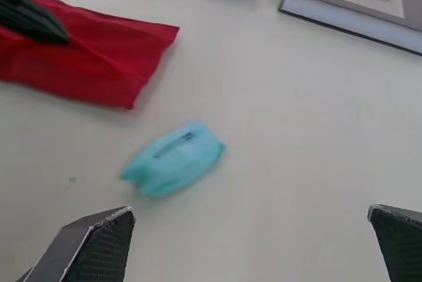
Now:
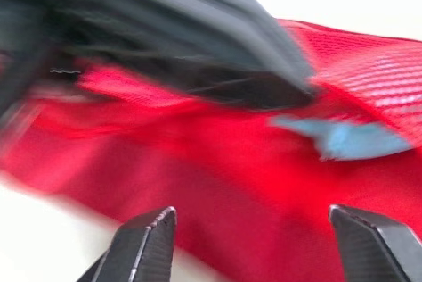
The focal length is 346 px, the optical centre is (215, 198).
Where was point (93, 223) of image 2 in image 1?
[22, 106]
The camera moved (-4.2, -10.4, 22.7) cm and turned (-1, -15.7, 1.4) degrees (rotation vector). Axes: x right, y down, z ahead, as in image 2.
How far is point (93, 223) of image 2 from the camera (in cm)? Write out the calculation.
Match in image 1: (22, 106)
Lens distortion: small
Without the rotation = (22, 106) rotated by (1, 15.7, -1.4) degrees = (130, 113)
Disparity in y = 113 - 223 = -110 px
Pixels from centre = 113 - 198 = -85 px
Depth = (focal length · move down - pixels from centre · move ahead) / disparity = (346 · (-10.4) - (-85) · 22.7) / (-110) = (-3598.4 - (-1929.5)) / (-110) = -1668.9 / (-110) = 15.2 cm
